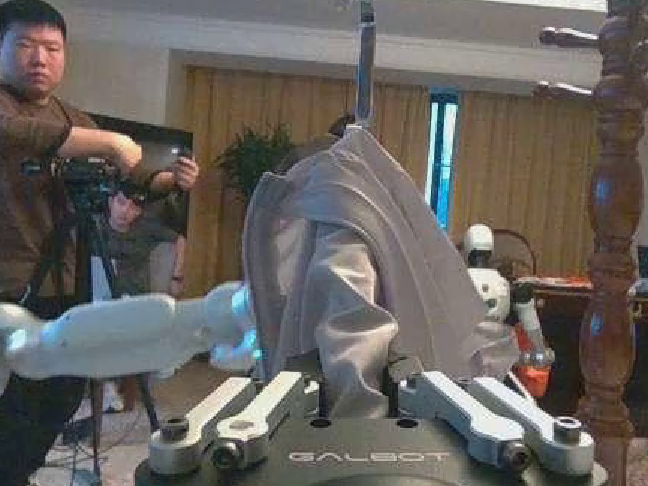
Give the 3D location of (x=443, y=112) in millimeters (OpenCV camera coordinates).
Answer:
(1023, -1113, 4997)

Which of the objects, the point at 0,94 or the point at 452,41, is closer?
the point at 0,94

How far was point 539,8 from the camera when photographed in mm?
3570

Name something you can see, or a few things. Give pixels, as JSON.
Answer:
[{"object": "hook", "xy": [362, 36]}]

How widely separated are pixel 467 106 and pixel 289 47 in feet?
5.42

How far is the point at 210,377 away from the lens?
374.4cm

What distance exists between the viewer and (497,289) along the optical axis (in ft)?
9.05

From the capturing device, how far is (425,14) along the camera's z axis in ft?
12.62

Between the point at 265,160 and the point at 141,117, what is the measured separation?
0.99 m

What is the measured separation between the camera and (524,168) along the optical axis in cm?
501.9

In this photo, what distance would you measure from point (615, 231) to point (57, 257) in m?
1.50

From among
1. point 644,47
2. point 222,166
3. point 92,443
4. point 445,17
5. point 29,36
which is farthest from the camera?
point 222,166

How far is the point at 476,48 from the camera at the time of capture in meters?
4.42

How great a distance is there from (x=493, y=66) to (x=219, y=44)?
6.799 ft

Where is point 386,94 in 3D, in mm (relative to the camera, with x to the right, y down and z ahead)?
(529, -1247, 4919)

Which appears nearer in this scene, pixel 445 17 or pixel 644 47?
pixel 644 47

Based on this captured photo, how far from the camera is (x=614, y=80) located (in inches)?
35.81

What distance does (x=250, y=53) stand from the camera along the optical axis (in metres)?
4.34
